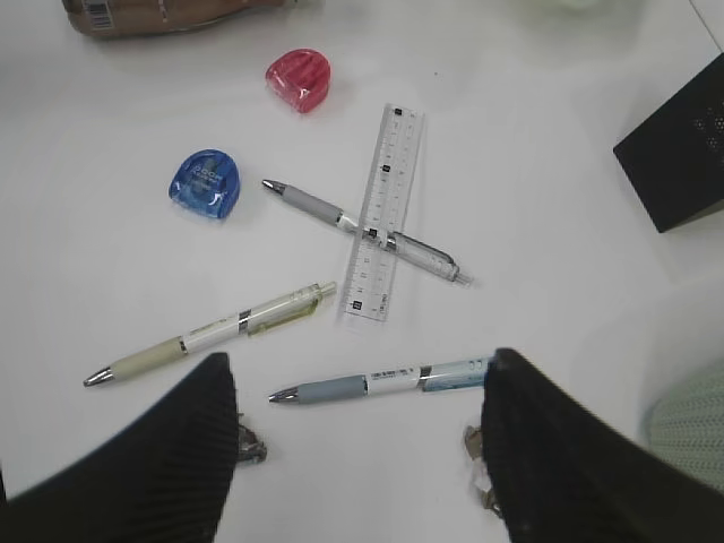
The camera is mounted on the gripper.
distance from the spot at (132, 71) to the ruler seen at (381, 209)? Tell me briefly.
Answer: ~19.5 cm
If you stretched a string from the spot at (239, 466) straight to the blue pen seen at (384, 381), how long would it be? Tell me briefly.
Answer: Close to 9.2 cm.
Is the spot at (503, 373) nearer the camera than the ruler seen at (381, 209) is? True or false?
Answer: True
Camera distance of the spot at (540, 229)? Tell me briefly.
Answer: About 38.2 cm from the camera.
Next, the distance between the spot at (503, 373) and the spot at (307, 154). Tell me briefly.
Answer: About 29.2 cm, straight-line.
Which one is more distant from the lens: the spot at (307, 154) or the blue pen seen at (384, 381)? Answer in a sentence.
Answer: That's the spot at (307, 154).
